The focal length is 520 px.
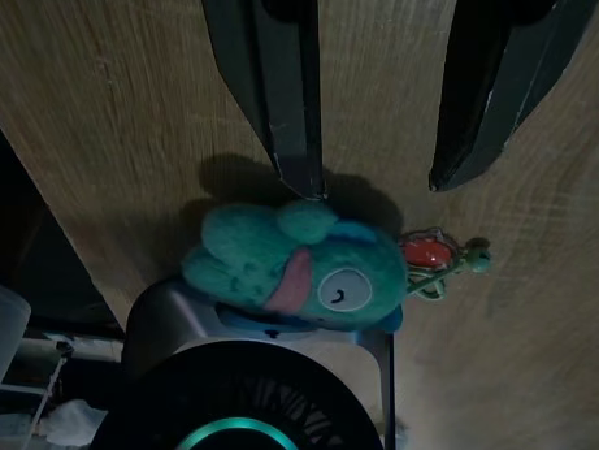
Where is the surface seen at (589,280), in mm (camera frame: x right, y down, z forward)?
(166, 31, 286)

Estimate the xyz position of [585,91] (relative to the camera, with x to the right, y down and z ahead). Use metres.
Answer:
(0.101, -0.047, 0.180)

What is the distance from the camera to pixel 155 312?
0.289 metres

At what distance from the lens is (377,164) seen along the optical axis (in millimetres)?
219

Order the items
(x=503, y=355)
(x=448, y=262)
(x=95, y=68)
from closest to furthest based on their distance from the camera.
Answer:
(x=95, y=68)
(x=448, y=262)
(x=503, y=355)

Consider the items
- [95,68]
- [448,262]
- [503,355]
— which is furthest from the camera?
[503,355]

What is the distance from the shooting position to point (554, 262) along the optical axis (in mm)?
273

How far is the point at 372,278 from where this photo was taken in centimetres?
22.6

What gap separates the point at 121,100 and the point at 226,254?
0.072 meters

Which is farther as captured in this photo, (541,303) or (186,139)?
(541,303)

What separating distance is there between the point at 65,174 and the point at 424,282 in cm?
18.6

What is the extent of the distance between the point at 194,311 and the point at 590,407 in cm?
40.6

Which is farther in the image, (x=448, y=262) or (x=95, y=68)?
(x=448, y=262)

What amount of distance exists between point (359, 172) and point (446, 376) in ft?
0.890

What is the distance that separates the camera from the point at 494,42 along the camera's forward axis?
0.069 metres

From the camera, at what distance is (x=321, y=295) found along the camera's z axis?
225 mm

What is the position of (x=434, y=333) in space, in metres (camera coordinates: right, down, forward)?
(0.095, 0.076, 0.358)

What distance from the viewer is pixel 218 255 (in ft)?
0.739

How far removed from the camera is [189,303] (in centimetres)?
29.2

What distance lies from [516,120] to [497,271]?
0.219 m

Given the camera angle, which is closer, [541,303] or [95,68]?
[95,68]

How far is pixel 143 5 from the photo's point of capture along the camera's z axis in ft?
0.563

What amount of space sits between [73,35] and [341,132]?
0.325 feet
